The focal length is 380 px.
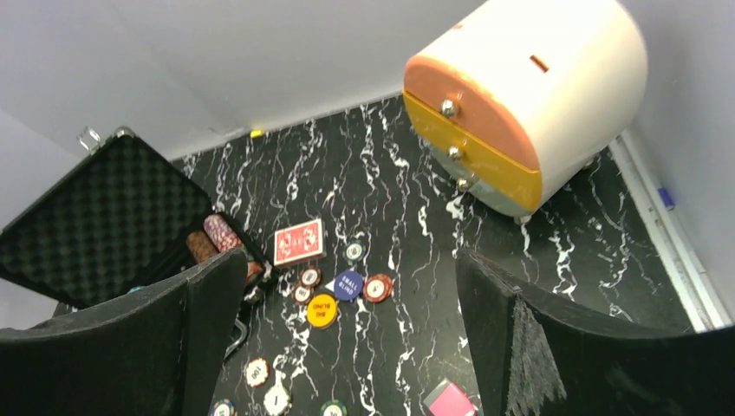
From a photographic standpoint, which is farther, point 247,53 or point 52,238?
point 247,53

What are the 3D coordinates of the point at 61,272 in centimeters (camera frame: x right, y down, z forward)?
(-51.9, 10.3, 62.9)

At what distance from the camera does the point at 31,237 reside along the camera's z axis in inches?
22.97

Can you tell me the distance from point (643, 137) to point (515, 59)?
31.9 centimetres

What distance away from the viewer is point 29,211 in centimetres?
56.2

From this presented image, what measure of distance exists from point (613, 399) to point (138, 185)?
0.73 metres

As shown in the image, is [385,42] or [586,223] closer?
[586,223]

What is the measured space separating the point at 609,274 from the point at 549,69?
275mm

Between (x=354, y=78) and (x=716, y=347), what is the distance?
0.77 m

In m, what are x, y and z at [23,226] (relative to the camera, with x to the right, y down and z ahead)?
(-0.530, 0.023, 0.572)

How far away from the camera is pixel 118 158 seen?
60.3 cm

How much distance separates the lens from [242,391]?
56.1cm

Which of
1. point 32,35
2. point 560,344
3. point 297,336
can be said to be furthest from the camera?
point 32,35

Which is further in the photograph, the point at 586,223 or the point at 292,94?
the point at 292,94

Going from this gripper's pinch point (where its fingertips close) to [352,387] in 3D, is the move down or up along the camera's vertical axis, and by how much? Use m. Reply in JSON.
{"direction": "down", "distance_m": 0.222}

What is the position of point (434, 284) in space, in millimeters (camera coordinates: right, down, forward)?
(96, 105, 541)

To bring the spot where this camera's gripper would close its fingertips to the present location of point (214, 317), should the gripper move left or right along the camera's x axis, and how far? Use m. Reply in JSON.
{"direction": "left", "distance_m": 0.041}

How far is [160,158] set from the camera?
0.64 m

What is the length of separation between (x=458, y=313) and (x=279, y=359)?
10.91 inches

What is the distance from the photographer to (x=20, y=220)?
1.842 ft

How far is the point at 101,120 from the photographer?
846mm

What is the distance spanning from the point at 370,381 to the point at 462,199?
30.1cm

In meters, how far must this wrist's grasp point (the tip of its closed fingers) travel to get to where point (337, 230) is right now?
0.50

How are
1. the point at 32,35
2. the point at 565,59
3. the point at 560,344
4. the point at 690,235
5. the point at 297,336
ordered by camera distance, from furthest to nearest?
the point at 32,35
the point at 297,336
the point at 690,235
the point at 565,59
the point at 560,344

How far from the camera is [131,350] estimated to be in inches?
3.05

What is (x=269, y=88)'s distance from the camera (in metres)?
0.78

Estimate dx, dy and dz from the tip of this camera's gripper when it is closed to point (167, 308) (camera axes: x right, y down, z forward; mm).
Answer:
(-41, 6, -58)
